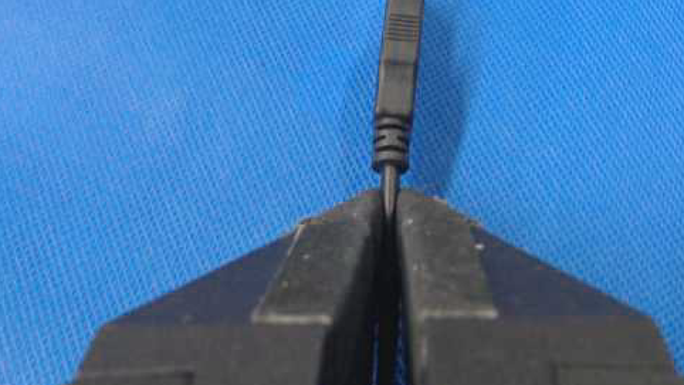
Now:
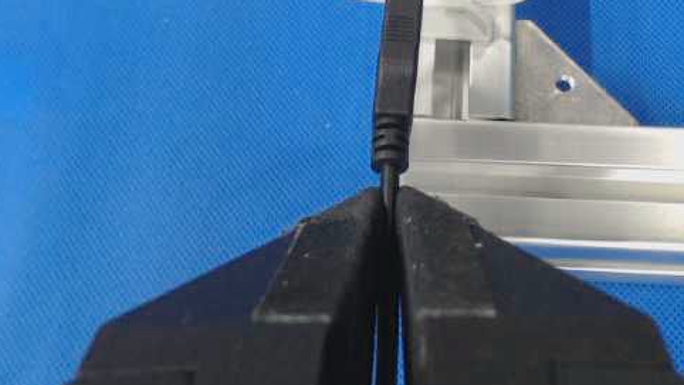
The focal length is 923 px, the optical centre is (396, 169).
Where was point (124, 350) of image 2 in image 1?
on the gripper
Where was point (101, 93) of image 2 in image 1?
out of view
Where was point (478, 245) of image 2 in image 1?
on the gripper
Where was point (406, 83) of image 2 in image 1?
moved
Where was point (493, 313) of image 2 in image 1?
on the gripper
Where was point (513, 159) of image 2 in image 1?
out of view
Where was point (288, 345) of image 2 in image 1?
on the gripper
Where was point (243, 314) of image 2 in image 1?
on the gripper
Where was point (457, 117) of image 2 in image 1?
out of view
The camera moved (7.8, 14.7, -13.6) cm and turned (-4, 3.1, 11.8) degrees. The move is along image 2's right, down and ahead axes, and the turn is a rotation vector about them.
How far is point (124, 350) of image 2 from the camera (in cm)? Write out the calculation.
Same point in image 1: it moves with the camera, so can't triangulate
Depth ~ 7.6 cm
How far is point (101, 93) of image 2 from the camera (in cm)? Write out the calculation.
Same point in image 1: out of view, so can't triangulate
Depth ~ 25.6 cm
